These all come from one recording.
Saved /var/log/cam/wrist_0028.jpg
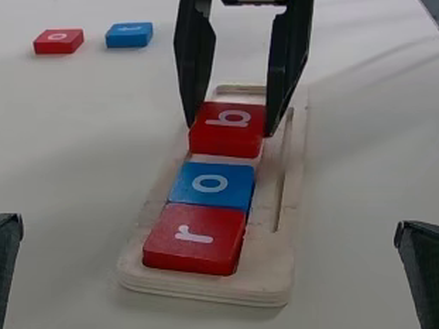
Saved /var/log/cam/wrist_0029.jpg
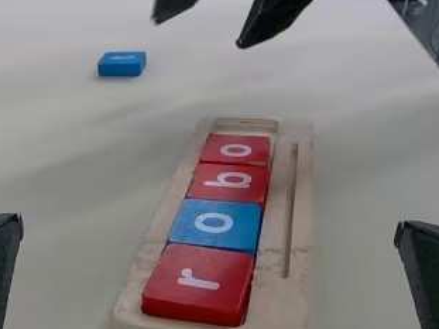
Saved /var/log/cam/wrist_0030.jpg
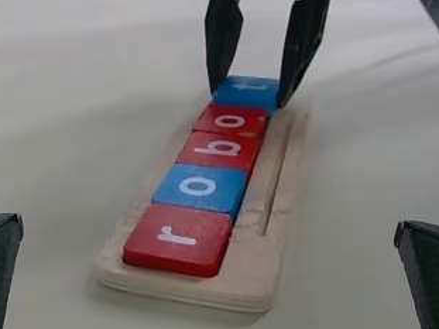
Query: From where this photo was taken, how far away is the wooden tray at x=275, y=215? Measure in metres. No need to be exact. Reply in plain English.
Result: Estimated at 0.21 m.
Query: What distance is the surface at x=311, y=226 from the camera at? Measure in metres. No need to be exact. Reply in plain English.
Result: Its depth is about 0.22 m.
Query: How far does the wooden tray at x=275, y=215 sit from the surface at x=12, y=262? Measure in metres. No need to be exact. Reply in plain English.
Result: Somewhere around 0.13 m.
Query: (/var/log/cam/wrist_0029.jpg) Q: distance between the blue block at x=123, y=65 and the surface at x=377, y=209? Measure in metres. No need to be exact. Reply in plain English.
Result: It comes to 0.22 m.
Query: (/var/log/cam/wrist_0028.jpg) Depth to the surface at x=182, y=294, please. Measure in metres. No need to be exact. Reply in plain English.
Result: I'd say 0.19 m.
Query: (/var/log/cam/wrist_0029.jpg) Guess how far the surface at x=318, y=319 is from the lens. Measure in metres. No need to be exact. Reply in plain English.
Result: That's 0.18 m.
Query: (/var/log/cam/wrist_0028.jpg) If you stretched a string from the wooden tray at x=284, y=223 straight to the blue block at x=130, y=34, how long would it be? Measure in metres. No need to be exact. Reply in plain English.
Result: About 0.25 m, straight-line.
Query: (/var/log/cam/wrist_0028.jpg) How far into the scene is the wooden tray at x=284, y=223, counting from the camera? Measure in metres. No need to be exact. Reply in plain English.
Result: The wooden tray at x=284, y=223 sits about 0.22 m away.
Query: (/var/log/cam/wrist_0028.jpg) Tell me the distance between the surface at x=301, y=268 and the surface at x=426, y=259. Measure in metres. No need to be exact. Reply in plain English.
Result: Looks like 0.11 m.
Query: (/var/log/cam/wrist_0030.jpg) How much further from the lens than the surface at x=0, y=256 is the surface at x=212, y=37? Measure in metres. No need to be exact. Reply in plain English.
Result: Depth difference is 0.22 m.
